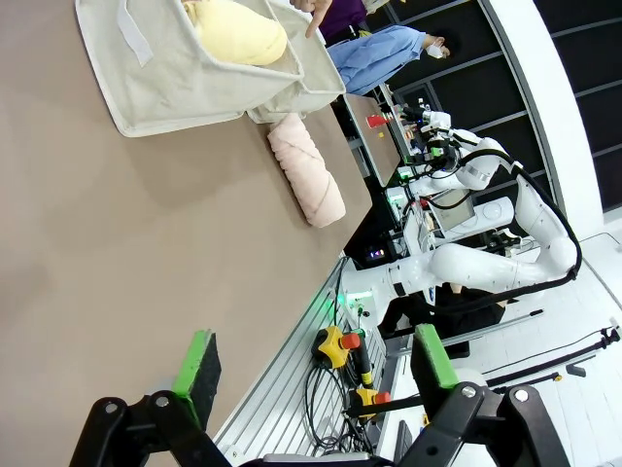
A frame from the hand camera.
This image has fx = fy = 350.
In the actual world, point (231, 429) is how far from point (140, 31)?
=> around 0.572 meters
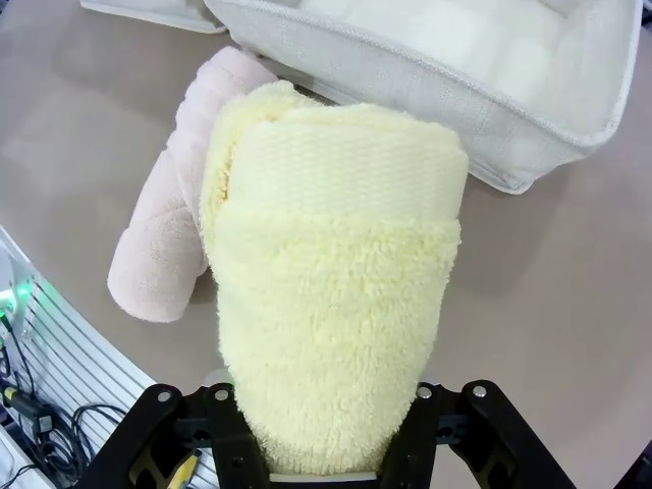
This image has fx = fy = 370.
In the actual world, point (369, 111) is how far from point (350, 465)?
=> around 0.092 meters
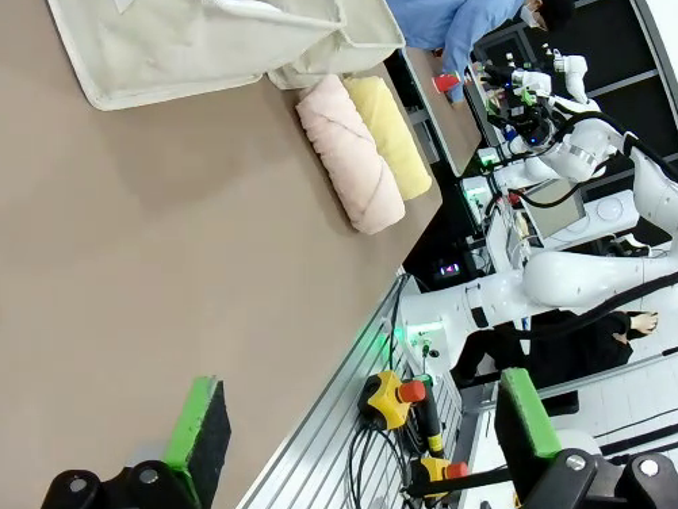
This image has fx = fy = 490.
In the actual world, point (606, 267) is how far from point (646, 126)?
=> around 3.695 meters
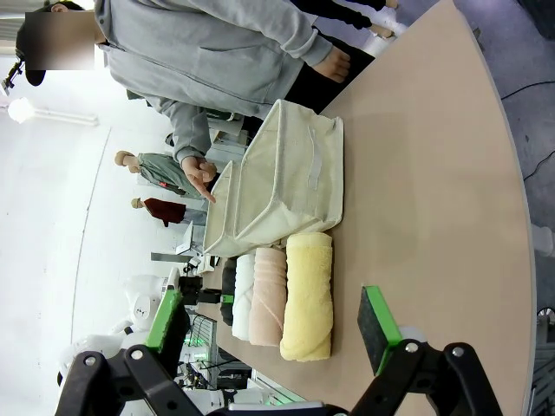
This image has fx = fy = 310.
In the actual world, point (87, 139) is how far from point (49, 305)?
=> around 2.922 meters
